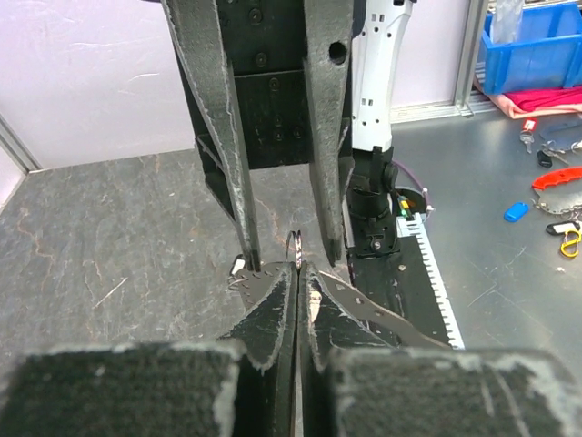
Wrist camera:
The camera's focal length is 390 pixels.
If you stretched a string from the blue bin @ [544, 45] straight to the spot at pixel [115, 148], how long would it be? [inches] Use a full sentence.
distance from the blue bin @ [544, 45] to the spot at pixel [115, 148] is roughly 37 inches
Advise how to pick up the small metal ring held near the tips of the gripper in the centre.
Grip its edge gently and precisely.
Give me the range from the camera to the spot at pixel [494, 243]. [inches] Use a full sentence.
Looking through the camera, the spot at pixel [494, 243] is about 24 inches away.
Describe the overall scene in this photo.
A robot's wrist camera looks past its dark gripper fingers over a grey work surface, with another robotic arm or gripper reaching in from above. Small items, including some with rings or chains, are scattered on the right side near a blue plastic container. Pale panels form the walls at the back.
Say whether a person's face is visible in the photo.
No, no face is visible.
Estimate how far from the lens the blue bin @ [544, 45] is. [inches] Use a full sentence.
In this image, the depth of the blue bin @ [544, 45] is roughly 29 inches.
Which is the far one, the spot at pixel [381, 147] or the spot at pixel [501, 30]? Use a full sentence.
When the spot at pixel [381, 147] and the spot at pixel [501, 30] are compared by camera distance, the farther is the spot at pixel [501, 30].
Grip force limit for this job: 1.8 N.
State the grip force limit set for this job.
1.8 N
